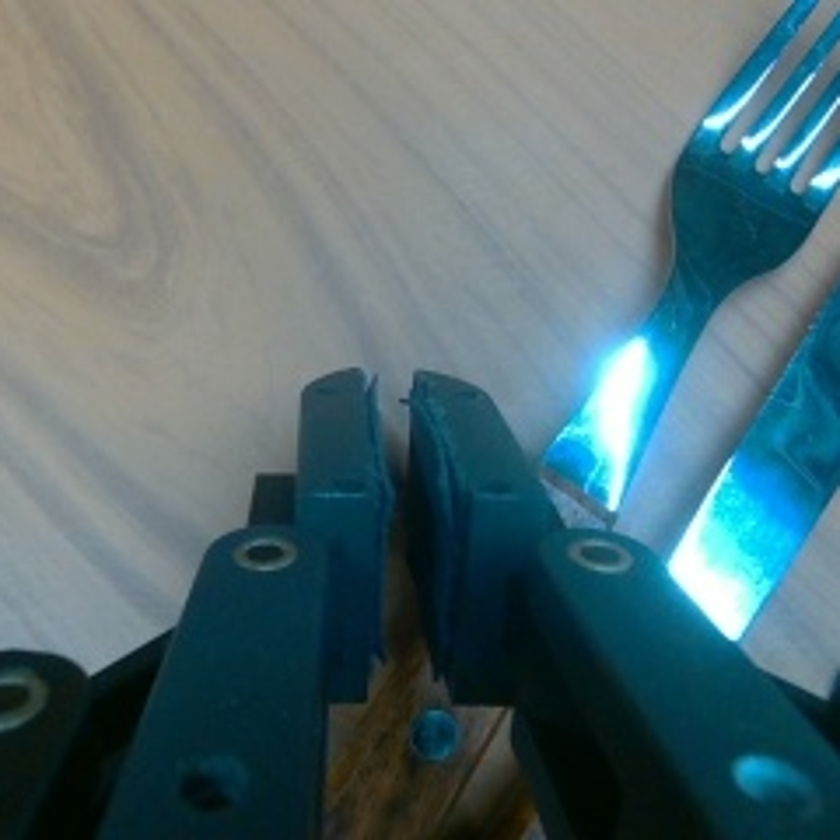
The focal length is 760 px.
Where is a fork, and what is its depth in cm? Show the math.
Location: (747, 204)
Edges: (672, 201), (771, 267)
Span in the image = sqrt((771 - 672)^2 + (267 - 201)^2) = 119 px
Real span ≈ 1.8 cm
Depth = focal length * real span / span in the image = 760 * 1.8 / 119 = 11.5 cm
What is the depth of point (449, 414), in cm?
8.7
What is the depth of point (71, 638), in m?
0.10
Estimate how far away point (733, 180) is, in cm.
12.2
